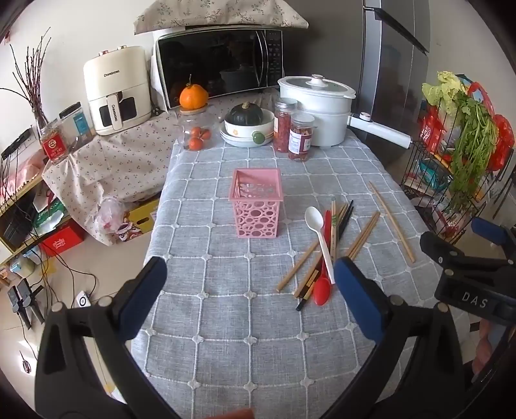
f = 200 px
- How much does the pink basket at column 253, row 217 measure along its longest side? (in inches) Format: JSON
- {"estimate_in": 4.6}
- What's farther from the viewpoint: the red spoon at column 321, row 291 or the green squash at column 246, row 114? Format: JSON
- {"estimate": "green squash"}
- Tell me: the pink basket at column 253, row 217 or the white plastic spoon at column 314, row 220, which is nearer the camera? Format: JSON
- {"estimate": "pink basket"}
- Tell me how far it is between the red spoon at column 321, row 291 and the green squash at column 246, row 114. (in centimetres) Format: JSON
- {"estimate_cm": 46.8}
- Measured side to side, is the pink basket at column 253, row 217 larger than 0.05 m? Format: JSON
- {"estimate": true}
